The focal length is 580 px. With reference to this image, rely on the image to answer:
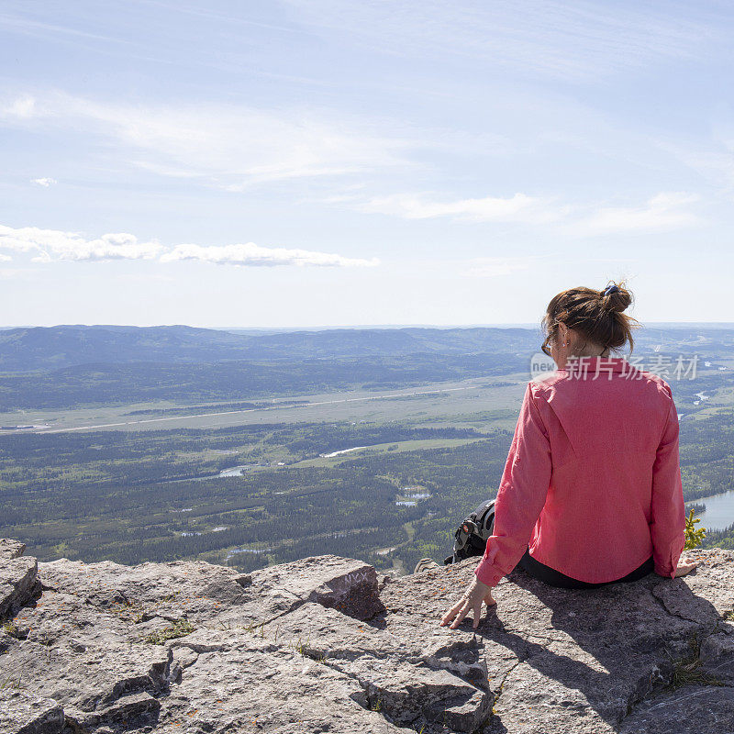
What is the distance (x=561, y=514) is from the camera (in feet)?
12.0

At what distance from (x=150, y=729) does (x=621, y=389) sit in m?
3.02

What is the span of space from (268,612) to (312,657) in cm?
91

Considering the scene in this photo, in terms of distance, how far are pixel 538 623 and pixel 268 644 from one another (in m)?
1.76

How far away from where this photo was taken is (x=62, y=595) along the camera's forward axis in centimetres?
428

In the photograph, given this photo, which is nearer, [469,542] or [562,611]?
[562,611]

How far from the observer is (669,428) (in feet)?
11.6

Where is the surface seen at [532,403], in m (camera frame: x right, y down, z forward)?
(0.99, 0.22, 3.49)

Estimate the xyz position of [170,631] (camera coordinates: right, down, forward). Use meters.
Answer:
(-1.28, 1.72, 3.80)

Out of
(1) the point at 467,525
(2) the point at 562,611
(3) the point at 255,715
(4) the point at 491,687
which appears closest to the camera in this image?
(3) the point at 255,715

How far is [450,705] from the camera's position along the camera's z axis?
2.88m

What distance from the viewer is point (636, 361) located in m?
5.11

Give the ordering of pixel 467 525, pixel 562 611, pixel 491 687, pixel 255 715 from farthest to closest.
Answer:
pixel 467 525, pixel 562 611, pixel 491 687, pixel 255 715

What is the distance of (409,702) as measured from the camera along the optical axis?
2.86 m

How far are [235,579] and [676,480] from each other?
3.36 metres

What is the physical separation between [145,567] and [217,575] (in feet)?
2.43

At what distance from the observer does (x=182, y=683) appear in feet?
9.80

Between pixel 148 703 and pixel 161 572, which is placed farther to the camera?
pixel 161 572

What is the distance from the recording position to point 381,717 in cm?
273

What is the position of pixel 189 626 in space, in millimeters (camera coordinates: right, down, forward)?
(-1187, 1733, 3908)

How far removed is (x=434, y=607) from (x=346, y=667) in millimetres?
1527

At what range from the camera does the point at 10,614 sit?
3963 millimetres

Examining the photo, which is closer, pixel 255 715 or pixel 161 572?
pixel 255 715
